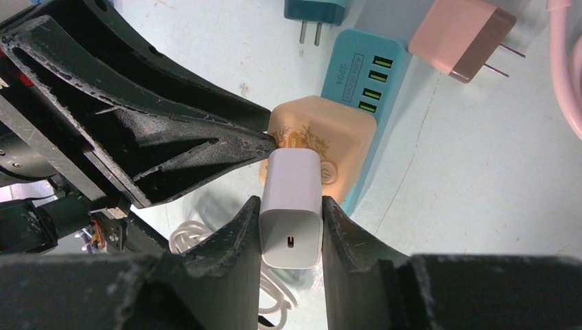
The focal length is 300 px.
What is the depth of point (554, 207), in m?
0.197
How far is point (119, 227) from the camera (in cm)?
47.5
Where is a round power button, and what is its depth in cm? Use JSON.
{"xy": [328, 165], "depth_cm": 16.7}
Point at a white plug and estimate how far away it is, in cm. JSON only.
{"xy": [289, 216], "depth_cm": 11.9}
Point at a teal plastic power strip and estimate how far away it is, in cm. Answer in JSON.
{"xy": [370, 56], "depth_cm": 19.5}
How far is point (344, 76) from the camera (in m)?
0.207
